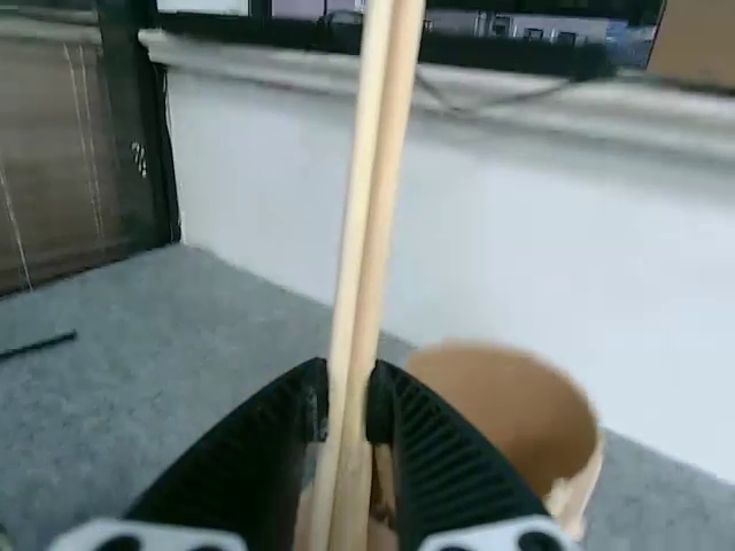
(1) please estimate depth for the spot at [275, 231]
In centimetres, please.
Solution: 59.9 centimetres.
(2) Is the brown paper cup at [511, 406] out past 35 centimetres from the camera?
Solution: No.
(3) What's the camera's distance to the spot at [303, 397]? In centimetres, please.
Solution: 10.9 centimetres.
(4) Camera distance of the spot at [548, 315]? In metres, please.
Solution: 0.431 metres.
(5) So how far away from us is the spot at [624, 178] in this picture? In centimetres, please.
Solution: 36.3 centimetres.
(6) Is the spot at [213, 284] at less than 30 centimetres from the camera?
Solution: No.
